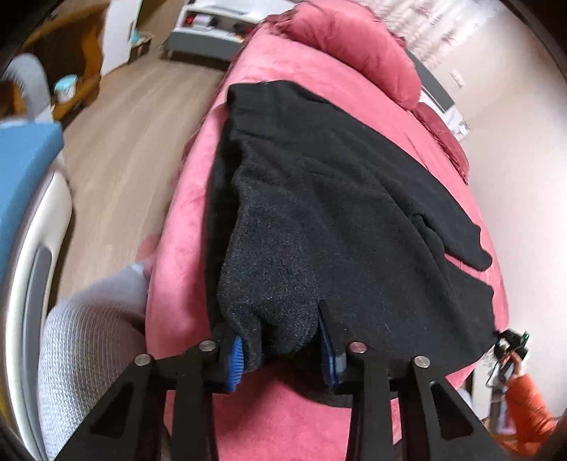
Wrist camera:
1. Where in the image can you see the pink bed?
[198, 198]
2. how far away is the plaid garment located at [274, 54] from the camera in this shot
I can't see the plaid garment here.
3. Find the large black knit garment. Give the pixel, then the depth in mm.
[318, 198], 198 millimetres
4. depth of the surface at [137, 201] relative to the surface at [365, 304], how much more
Compared with the surface at [365, 304], the surface at [137, 201] is farther from the lens by 415 millimetres.
